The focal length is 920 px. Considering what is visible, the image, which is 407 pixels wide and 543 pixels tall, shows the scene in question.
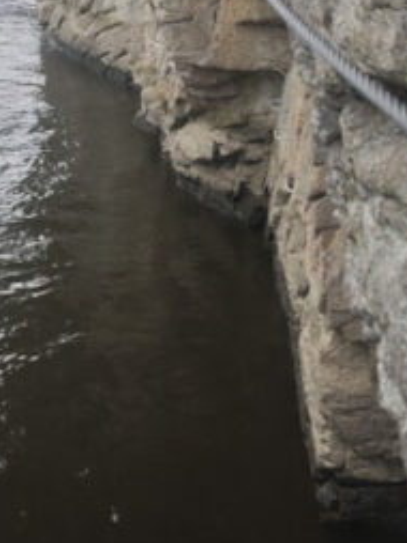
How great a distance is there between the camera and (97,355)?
30.0 feet

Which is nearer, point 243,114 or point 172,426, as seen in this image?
point 172,426

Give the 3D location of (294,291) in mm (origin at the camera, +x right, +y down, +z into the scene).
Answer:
(805, 164, 8496)

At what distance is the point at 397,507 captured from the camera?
23.1ft

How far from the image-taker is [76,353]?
9.16m

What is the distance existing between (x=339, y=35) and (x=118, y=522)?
14.0ft

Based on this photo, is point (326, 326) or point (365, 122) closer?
point (365, 122)

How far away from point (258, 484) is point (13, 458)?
6.40 feet

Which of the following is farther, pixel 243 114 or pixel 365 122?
pixel 243 114

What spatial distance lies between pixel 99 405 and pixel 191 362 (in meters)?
1.14

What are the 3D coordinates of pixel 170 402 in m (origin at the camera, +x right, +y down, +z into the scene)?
(-0.31, 1.15, 8.51)

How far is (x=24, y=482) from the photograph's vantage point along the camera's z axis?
7.42m

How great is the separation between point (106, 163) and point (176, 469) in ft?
24.8

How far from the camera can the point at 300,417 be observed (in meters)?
8.37

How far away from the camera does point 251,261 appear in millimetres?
11248

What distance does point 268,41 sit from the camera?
11057mm

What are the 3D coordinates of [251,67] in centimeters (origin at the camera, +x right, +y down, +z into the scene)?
(60, -251, 1121)

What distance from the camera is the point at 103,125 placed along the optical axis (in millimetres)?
16337

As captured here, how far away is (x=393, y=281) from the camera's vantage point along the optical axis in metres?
4.05

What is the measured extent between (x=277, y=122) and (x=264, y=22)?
1229 mm

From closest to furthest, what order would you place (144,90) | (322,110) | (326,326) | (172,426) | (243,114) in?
(322,110) → (326,326) → (172,426) → (243,114) → (144,90)

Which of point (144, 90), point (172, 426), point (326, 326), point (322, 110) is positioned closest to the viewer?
point (322, 110)

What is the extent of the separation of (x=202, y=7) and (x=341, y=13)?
7775 millimetres
